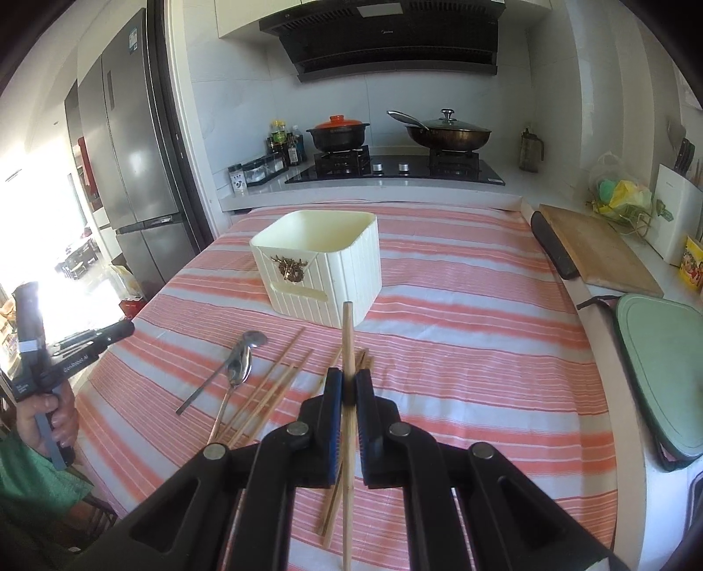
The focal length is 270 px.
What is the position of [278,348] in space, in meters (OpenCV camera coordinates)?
(-0.096, 0.064, 0.366)

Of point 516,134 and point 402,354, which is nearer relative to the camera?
point 402,354

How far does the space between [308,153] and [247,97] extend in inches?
17.71

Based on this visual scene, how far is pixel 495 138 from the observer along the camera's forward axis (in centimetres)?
92.1

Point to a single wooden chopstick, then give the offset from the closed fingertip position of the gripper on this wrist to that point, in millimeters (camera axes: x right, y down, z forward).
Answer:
(349, 347), offset (0, -14, 6)

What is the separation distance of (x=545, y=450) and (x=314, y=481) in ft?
0.915

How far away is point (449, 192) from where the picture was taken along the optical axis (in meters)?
0.664

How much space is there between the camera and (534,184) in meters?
0.692

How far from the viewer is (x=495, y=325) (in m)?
0.341

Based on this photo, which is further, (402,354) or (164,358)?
(164,358)

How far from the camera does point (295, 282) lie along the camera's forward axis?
1.167 ft

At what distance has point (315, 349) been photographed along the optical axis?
35.9 cm

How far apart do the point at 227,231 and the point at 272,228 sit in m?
0.441

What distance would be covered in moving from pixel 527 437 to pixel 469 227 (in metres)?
0.494

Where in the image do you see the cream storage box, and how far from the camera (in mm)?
(325,268), 317 mm

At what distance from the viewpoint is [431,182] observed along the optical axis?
710mm

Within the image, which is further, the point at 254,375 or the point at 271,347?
the point at 271,347

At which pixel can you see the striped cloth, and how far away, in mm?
(461, 316), 366 mm

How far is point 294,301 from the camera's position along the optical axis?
0.388m

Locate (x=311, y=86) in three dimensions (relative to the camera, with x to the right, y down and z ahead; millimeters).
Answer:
(-174, -1059, 992)
